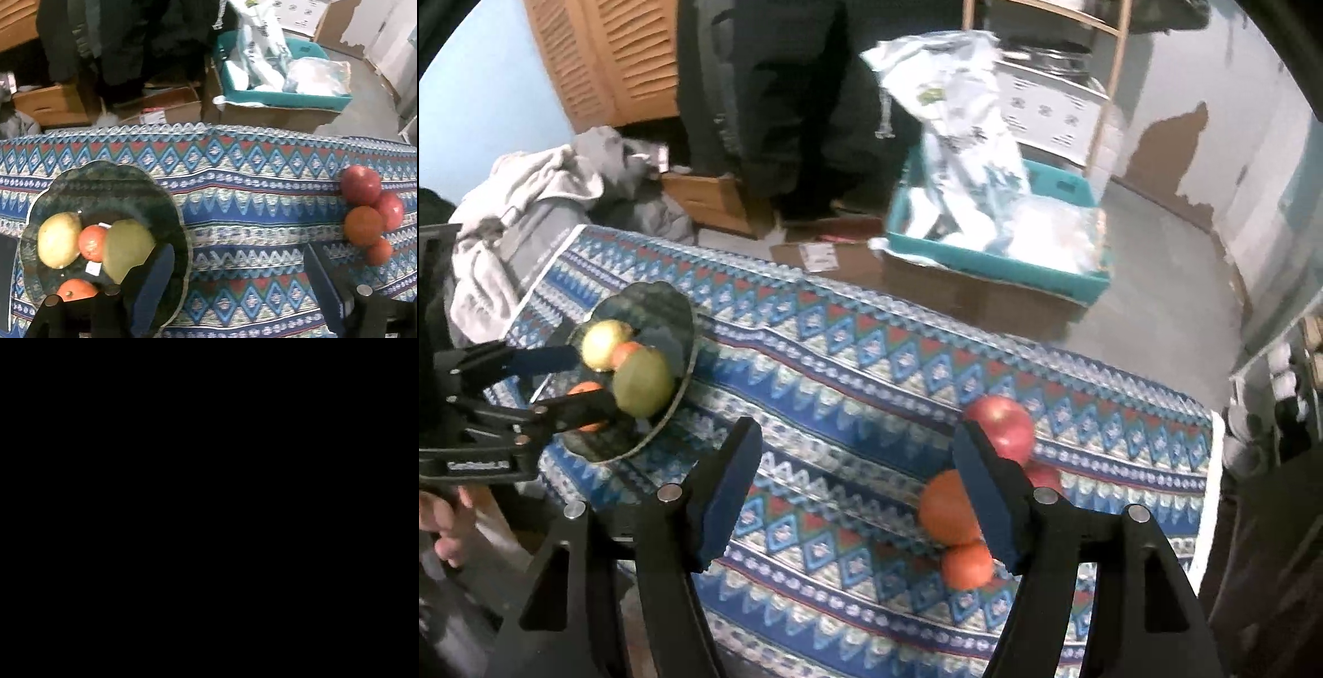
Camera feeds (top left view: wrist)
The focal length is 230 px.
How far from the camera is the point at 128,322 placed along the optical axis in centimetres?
6.2

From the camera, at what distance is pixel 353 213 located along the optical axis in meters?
0.293

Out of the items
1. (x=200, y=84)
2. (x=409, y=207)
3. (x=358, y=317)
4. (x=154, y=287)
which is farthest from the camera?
(x=200, y=84)

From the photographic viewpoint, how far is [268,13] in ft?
1.639

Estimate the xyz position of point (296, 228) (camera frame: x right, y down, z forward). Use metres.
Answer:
(0.128, 0.087, 0.308)

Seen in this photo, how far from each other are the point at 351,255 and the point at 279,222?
14.4 centimetres

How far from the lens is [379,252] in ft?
0.862

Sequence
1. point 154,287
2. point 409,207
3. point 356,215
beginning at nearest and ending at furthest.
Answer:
point 154,287
point 356,215
point 409,207

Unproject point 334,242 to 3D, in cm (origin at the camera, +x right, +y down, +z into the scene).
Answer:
(19.7, 11.4, 30.5)

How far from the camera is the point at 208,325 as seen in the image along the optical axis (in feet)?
0.726

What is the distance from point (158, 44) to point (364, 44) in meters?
1.743

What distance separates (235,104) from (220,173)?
0.772 feet

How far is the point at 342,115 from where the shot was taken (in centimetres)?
102.1

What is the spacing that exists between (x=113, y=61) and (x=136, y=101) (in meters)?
0.286

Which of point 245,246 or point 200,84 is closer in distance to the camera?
point 245,246

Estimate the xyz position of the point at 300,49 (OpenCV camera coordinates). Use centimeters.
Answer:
(28.9, -40.5, 63.6)

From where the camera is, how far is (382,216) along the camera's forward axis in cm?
28.8

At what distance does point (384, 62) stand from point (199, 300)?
201.3cm

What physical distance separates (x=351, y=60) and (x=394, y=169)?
1.514m

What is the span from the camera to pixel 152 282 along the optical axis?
0.085m

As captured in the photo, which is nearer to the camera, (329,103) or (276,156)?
(276,156)

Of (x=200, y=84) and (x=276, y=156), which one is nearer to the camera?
(x=276, y=156)

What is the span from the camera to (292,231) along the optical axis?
0.305 meters
